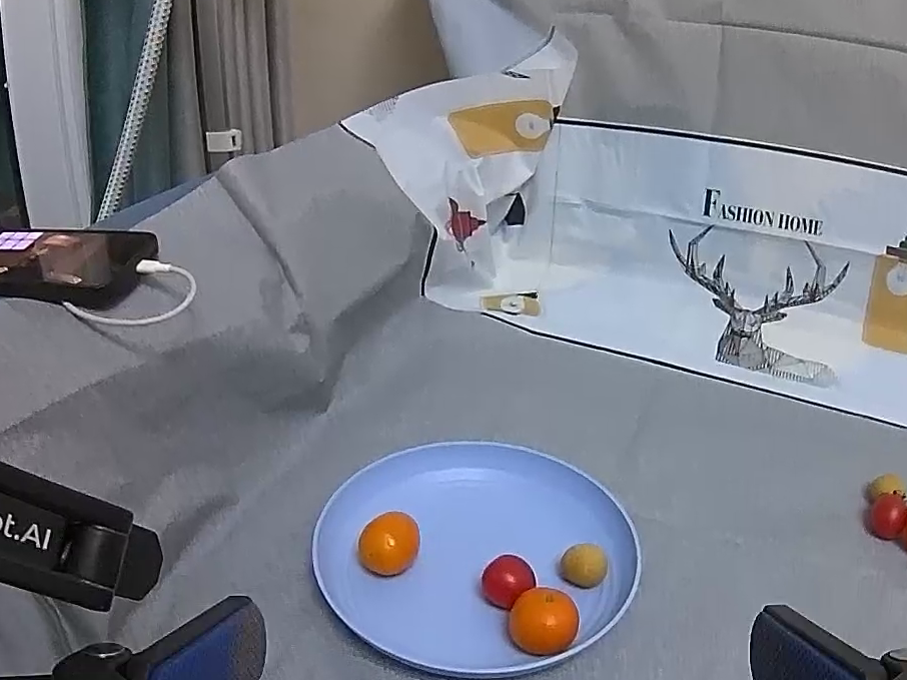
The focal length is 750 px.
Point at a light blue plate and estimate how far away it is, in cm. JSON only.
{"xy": [485, 502], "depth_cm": 49.5}
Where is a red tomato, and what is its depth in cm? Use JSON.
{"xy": [507, 579], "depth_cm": 41.8}
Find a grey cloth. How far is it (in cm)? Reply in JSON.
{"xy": [802, 36], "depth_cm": 63.0}
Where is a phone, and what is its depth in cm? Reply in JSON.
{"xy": [84, 266], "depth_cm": 40.0}
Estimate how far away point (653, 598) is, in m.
0.444
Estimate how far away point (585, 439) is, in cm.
57.7
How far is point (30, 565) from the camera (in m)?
0.128
